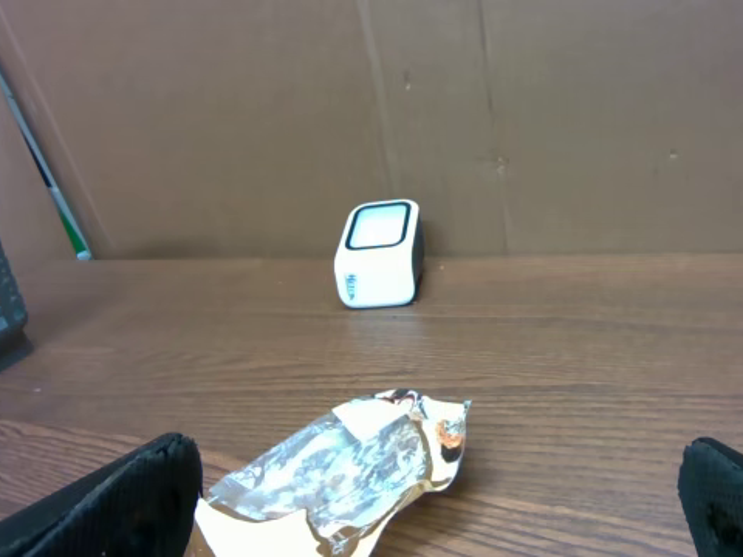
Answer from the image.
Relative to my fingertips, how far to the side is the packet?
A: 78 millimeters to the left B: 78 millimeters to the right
A

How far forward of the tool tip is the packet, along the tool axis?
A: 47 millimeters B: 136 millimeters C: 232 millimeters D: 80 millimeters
B

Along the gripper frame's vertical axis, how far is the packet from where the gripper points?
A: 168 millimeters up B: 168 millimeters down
B

